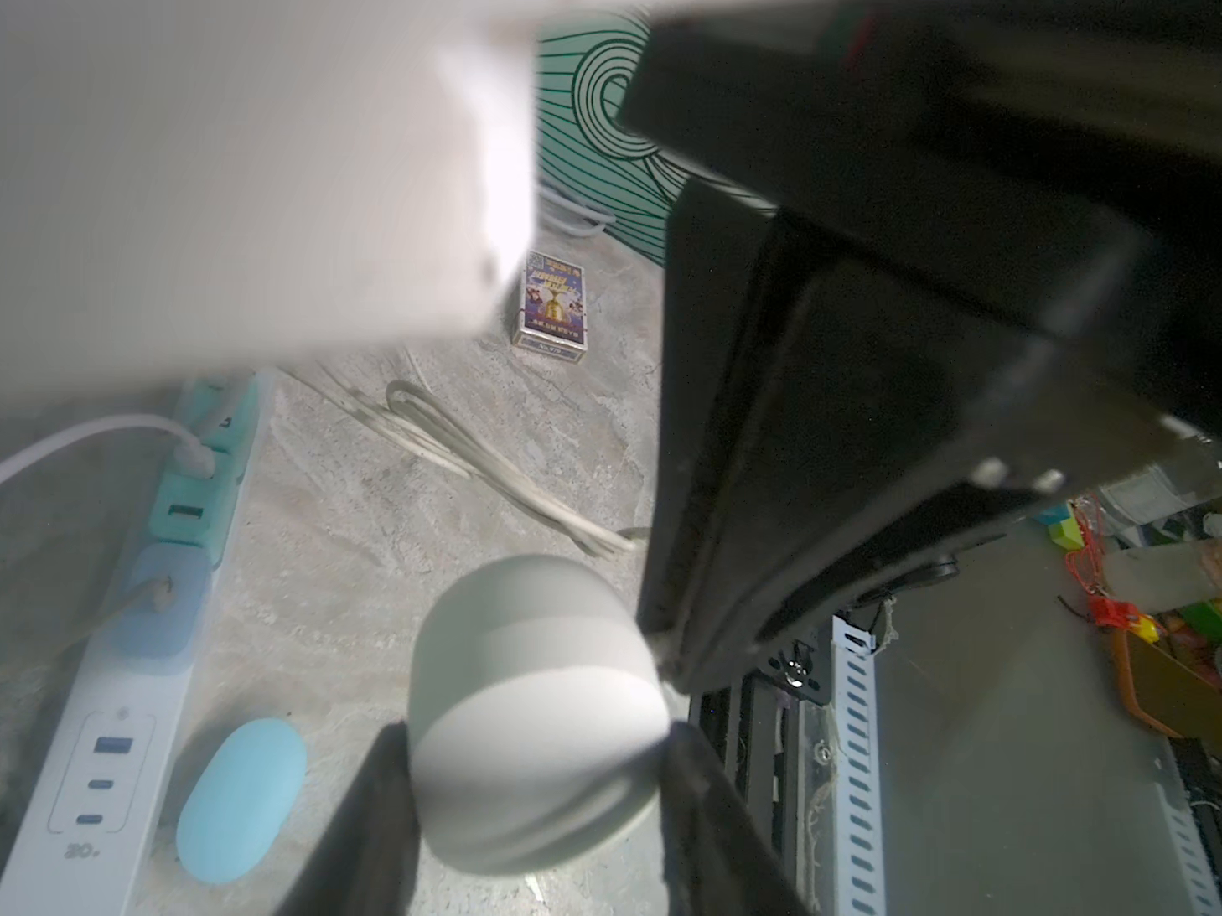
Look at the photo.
In the real world, how wide is the small printed box in cm? Roughly is fine.
Answer: 6 cm
